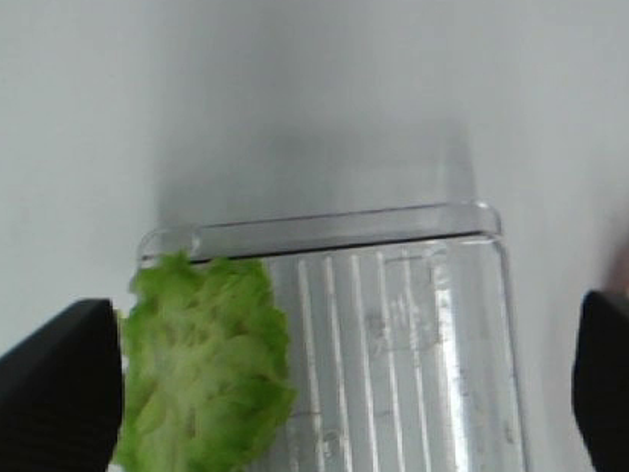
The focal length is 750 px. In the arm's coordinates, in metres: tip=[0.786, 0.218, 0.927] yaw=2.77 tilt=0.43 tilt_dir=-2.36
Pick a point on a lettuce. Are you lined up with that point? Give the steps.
Lettuce: at (200, 390)
Where the gripper would land: (249, 238)
Error right in the picture ≈ -0.019 m
Error up in the picture ≈ -0.056 m
Picture right, in the arm's axes = (cos(yaw), sin(yaw)) = (cos(2.77), sin(2.77)) = (-0.932, 0.363)
Picture up, in the arm's axes = (-sin(yaw), cos(yaw)) = (-0.363, -0.932)
Move = error right · picture right + error up · picture up = -0.019 · (-0.932, 0.363) + (-0.056) · (-0.363, -0.932) = (0.038, 0.045) m
New position = tip + move = (0.786, 0.218) + (0.038, 0.045) = (0.824, 0.263) m
Length of the move = √(0.038² + 0.045²) = 0.059 m
Lined up (within 0.02 m)? 0.059 ≥ 0.02, so no
